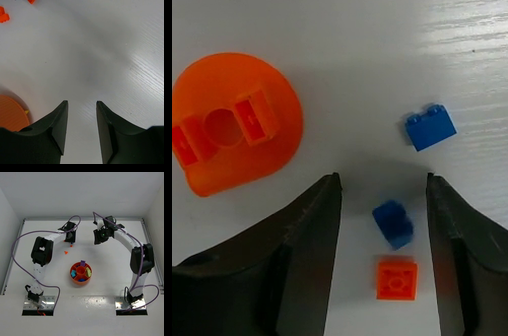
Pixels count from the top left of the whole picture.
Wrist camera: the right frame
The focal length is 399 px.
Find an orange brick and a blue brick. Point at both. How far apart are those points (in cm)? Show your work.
Orange brick: at (397, 279), depth: about 16.2 cm
Blue brick: at (394, 221), depth: about 14.8 cm
Gap across the image: about 2.7 cm
Depth gap = 16.2 - 14.8 = 1.4 cm
Distance = sqrt(gap across the image^2 + depth gap^2) = sqrt(2.7^2 + 1.4^2) = 3.0 cm
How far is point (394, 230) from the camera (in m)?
0.149
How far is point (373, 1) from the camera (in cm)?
13.4
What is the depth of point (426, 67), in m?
0.140
